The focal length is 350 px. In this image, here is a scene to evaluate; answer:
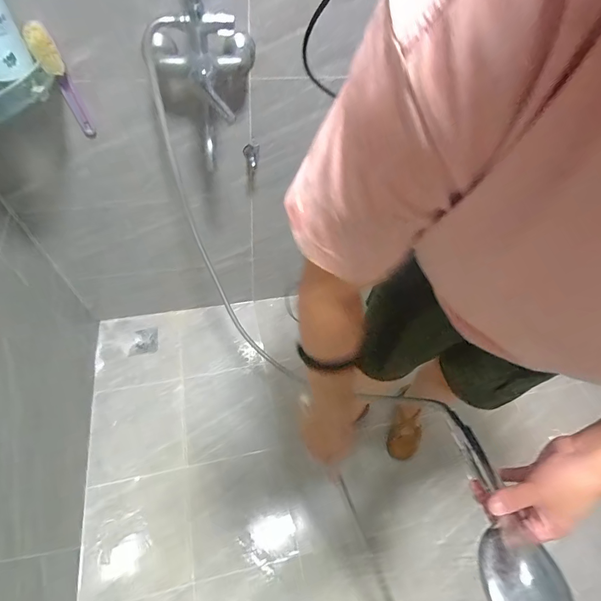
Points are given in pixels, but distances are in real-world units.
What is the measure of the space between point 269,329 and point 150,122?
0.89 m

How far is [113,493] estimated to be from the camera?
1.09 meters

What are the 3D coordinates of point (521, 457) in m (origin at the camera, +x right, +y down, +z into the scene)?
(0.777, 0.557, 1.271)

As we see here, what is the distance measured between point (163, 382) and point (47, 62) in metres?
1.02

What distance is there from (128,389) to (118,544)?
1.571 feet

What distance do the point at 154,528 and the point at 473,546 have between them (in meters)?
0.97

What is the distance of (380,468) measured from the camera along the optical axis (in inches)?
47.33

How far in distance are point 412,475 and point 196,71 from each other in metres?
1.28

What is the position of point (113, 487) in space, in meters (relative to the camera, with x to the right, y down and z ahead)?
(-0.591, 0.589, 1.095)

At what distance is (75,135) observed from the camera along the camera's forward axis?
28.69 inches

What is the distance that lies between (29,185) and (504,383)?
3.747ft

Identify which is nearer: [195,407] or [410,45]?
[410,45]

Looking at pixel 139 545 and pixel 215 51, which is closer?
pixel 215 51

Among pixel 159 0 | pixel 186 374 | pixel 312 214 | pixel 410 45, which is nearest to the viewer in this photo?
pixel 410 45

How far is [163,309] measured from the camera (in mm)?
1396

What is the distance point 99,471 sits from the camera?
1.11m

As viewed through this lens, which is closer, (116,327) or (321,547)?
(321,547)

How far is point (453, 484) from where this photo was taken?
1178 millimetres

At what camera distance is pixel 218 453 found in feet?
3.89

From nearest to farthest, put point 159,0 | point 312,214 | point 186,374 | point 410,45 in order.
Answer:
point 410,45, point 312,214, point 159,0, point 186,374

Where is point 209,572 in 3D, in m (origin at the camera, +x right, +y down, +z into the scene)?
(-0.260, 0.774, 1.000)

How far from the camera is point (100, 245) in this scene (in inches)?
41.10

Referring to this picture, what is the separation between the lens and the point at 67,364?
4.234 feet
